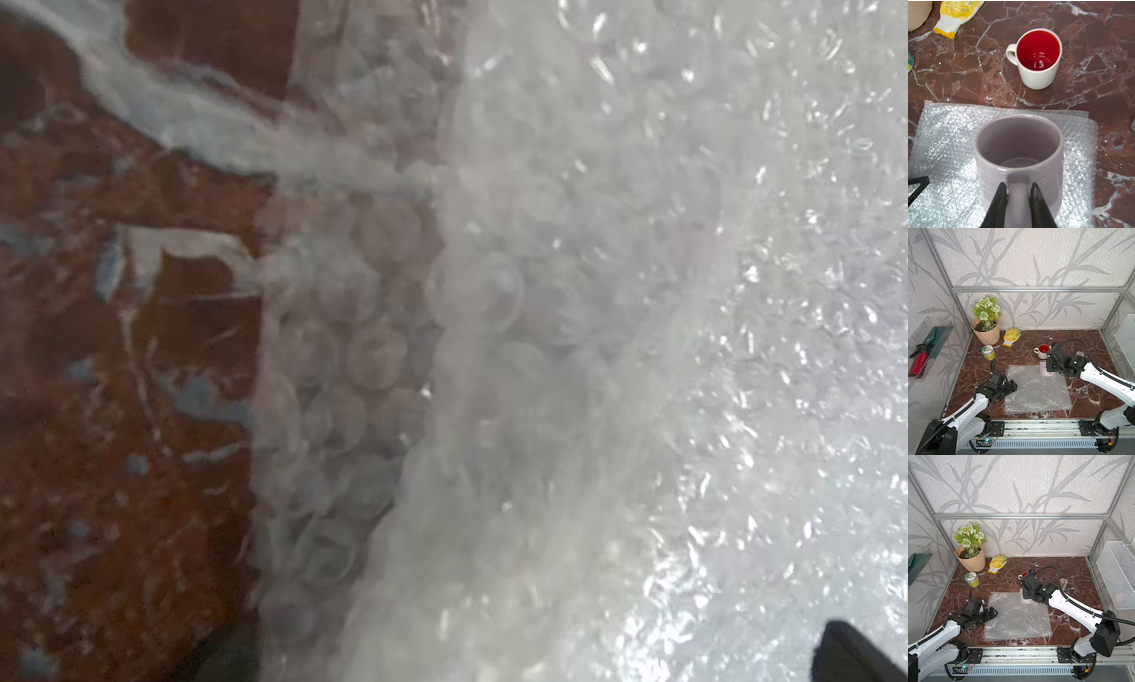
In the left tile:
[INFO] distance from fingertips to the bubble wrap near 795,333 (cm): 9.6
